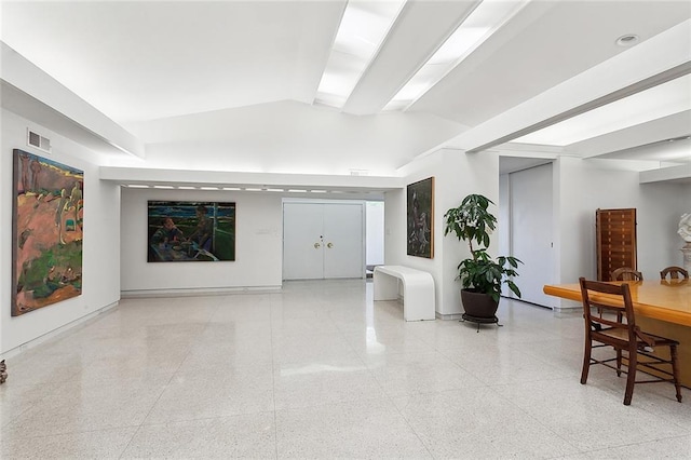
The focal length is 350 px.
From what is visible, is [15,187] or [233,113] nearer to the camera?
[15,187]

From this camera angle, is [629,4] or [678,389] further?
[629,4]

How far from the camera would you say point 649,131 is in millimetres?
4941

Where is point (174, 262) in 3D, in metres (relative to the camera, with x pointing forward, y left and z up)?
(7.82, 3.87, -0.74)

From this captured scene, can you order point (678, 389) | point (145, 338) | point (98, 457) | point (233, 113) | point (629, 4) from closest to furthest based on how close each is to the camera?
1. point (98, 457)
2. point (678, 389)
3. point (629, 4)
4. point (145, 338)
5. point (233, 113)

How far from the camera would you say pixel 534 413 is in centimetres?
268

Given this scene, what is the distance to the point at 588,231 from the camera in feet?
20.3

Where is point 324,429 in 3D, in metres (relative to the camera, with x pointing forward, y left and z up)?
(2.46, 0.15, -1.42)

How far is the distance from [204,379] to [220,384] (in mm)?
234

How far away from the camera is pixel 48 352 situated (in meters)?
4.01

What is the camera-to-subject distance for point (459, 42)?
4.53 m

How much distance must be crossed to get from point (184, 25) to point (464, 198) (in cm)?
445

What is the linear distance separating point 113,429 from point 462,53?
5.56 metres

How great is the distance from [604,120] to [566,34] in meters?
2.37

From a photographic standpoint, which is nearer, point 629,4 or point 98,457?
point 98,457

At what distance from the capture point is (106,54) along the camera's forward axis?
13.1 feet

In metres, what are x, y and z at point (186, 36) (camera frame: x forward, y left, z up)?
(3.95, 1.82, 2.21)

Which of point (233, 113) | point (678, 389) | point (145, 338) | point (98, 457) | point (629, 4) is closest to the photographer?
point (98, 457)

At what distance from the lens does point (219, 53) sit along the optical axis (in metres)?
4.45

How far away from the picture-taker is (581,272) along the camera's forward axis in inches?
242

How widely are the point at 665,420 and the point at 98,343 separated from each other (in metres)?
5.79

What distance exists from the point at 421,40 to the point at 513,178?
439cm

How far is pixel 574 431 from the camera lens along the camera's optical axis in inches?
96.0
